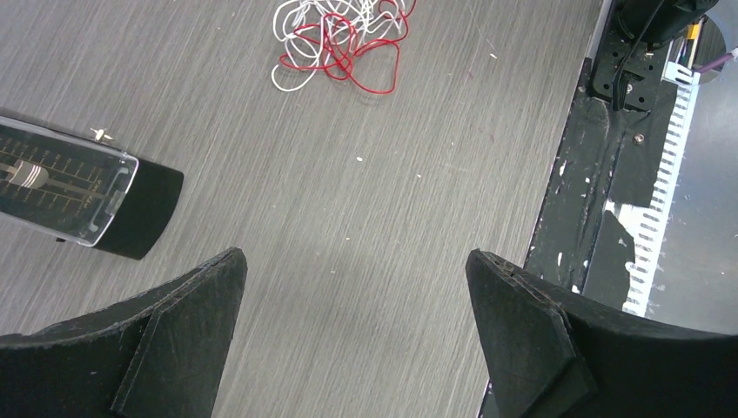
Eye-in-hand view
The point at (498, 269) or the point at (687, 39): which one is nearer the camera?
The point at (498, 269).
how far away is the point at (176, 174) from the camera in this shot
Around 35.7 centimeters.
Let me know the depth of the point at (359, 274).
Around 36.2 centimeters.
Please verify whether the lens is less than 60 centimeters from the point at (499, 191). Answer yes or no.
Yes.
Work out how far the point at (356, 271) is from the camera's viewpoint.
Around 36.3 centimeters.
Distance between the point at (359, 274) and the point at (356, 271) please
Around 0.5 centimeters.
